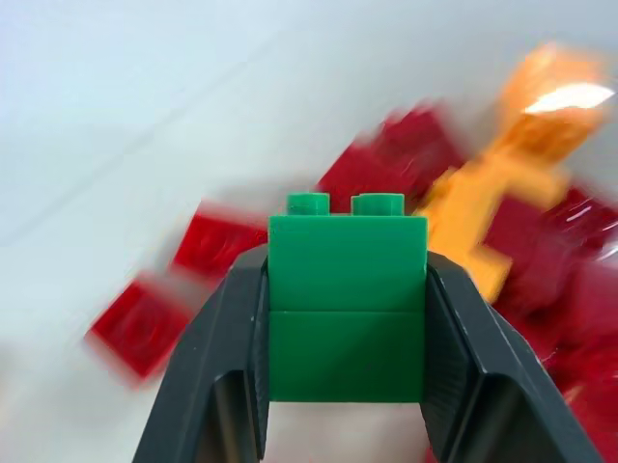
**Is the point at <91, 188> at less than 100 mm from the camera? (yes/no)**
No

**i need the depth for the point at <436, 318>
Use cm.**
7.0 cm

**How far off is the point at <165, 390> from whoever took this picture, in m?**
0.057 m

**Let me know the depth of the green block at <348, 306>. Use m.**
0.076 m

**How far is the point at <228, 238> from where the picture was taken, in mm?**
166 mm

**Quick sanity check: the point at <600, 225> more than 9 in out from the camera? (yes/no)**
No

